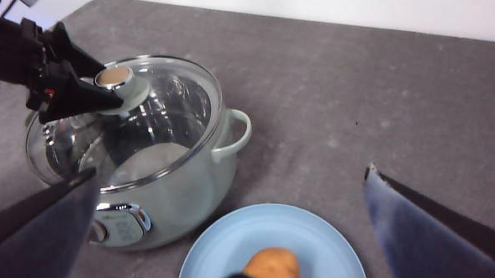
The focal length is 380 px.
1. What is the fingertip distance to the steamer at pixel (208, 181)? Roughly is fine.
about 315 millimeters
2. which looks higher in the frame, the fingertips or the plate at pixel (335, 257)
the fingertips
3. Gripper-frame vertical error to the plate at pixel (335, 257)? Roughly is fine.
246 millimeters down
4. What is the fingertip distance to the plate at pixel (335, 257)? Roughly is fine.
about 353 millimeters
